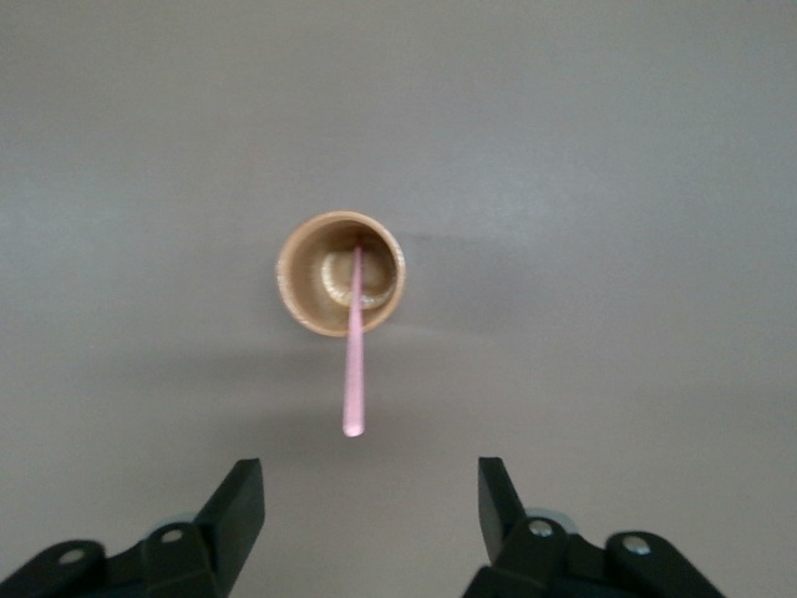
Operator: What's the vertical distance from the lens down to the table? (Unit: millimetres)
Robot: 430
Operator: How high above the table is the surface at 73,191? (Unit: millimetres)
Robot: 0
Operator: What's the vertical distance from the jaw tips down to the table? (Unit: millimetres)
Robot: 270
